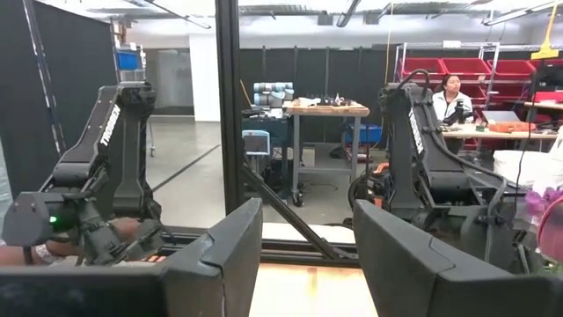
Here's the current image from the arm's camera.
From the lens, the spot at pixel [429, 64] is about 3.70 meters away.
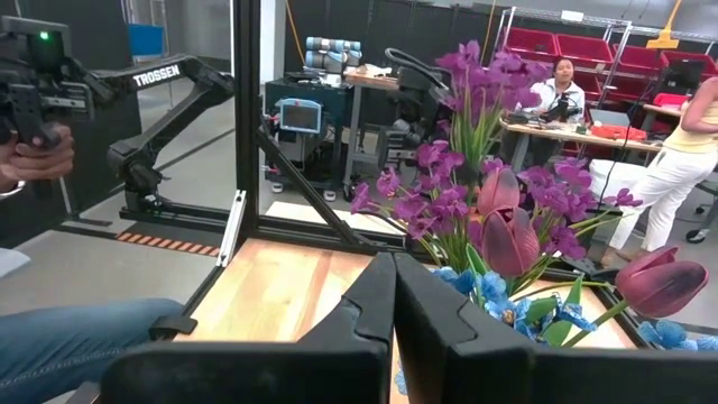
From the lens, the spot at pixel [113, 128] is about 2.56 meters away.
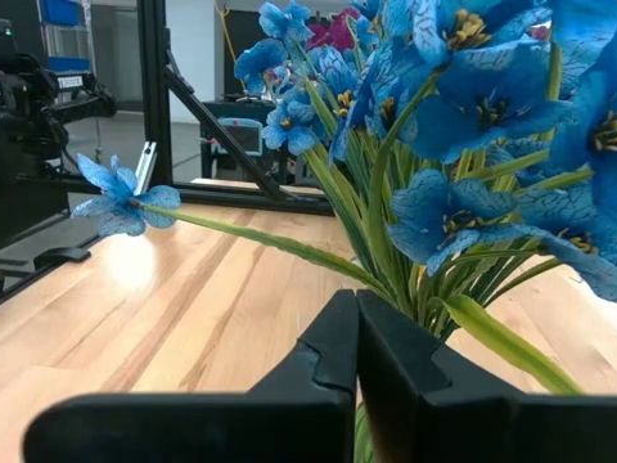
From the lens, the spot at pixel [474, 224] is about 0.10 meters away.
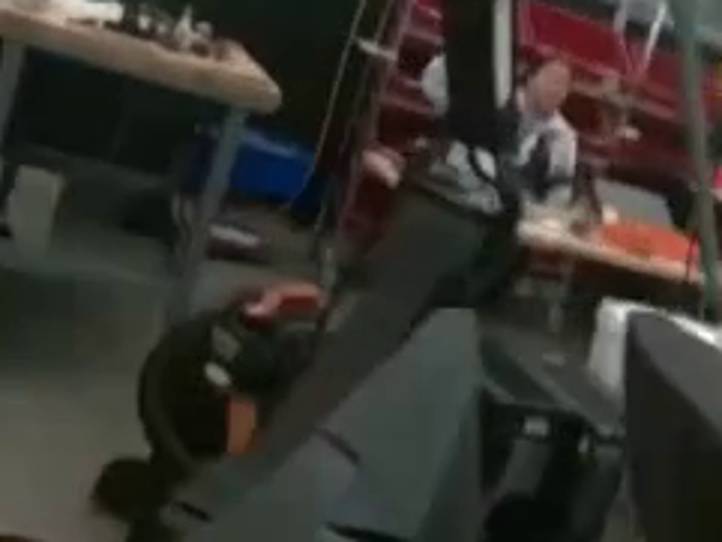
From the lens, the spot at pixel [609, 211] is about 3.52 meters away.
